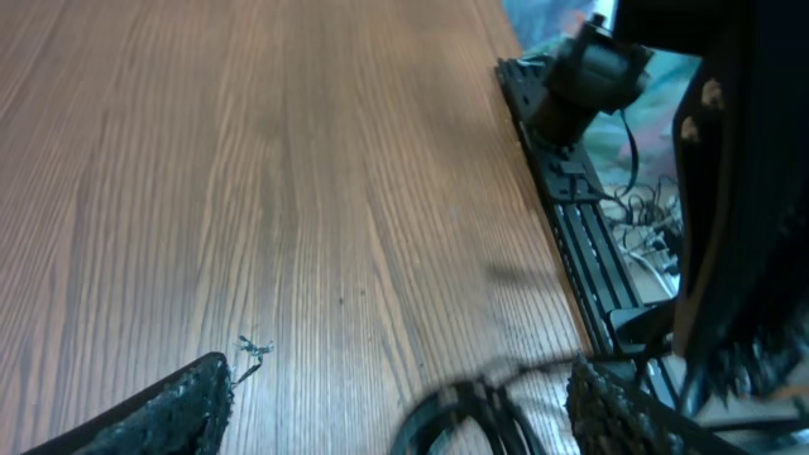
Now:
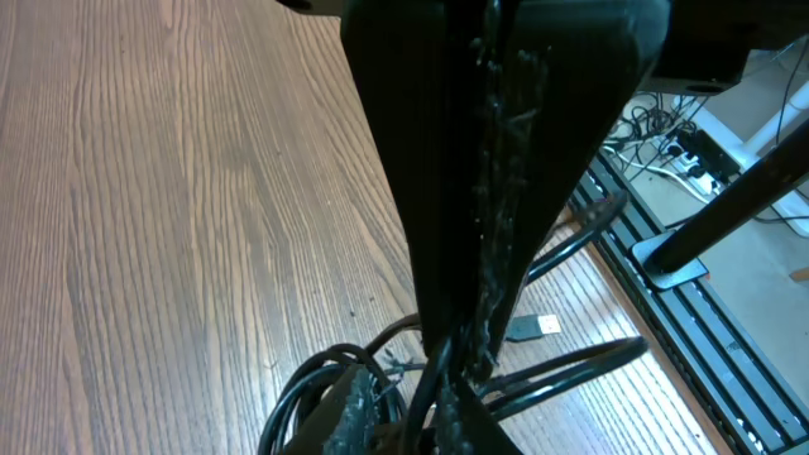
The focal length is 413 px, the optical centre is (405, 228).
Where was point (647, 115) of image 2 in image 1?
[642, 206]
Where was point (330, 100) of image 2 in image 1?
[371, 102]
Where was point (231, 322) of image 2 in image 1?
[225, 277]
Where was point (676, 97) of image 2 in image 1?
[672, 198]
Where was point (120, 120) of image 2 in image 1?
[170, 60]
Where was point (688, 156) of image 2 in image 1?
[669, 253]
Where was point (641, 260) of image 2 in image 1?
[615, 326]
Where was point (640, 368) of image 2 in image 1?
hidden
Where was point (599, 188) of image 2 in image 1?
[594, 252]
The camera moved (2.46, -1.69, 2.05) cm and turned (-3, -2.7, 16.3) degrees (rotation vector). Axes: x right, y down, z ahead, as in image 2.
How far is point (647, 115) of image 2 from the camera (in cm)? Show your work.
In image 1: (642, 206)
Lens distortion: small
Corrected for the turn = (642, 206) rotated by (3, 2.7, -16.3) degrees = (651, 113)
Shift in x = 651 − 647 = 4 px, too small to triangulate
Depth ≈ 145.9 cm
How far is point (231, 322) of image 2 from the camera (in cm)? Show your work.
In image 1: (225, 277)
Lens distortion: small
Corrected for the turn = (225, 277) rotated by (3, 2.7, -16.3) degrees = (266, 299)
Shift in x = 266 − 231 = 35 px
Pixels from centre = 266 − 405 = -139 px
Depth = (focal length × move right − pixels from centre × move ahead) ÷ shift = (413 × 2.46 − (-139) × 2.05) ÷ 35 = (1015.98 − (-284.95)) ÷ 35 = 1300.93 ÷ 35 = 37.2 cm
